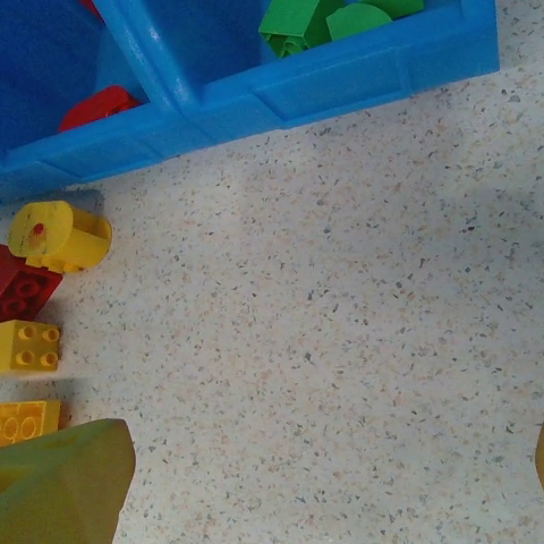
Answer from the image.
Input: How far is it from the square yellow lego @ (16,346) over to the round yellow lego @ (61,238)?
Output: 7.3 centimeters.
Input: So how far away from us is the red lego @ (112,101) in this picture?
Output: 28.5 centimeters.
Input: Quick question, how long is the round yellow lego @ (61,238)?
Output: 6.9 centimeters.
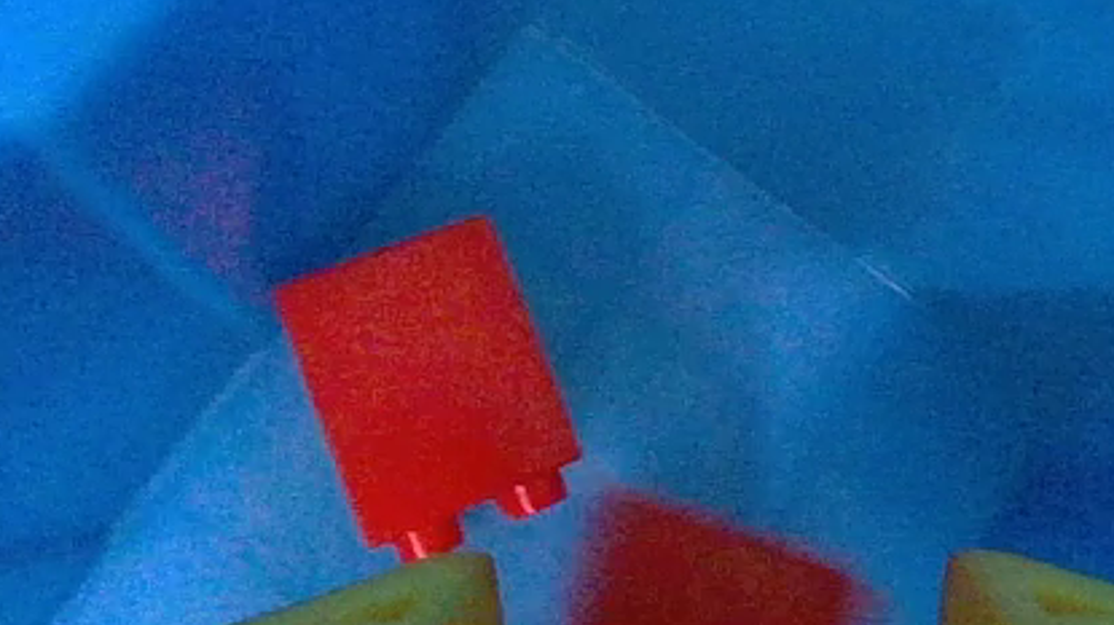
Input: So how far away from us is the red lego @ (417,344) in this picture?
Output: 14.2 centimeters.
